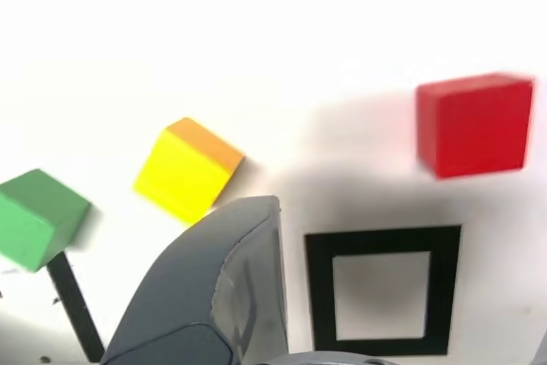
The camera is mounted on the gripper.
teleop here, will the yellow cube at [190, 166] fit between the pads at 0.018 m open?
no

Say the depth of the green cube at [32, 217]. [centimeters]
22 cm

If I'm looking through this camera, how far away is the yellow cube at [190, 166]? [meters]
0.19 m

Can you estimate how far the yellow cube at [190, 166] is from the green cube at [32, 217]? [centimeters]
10 cm

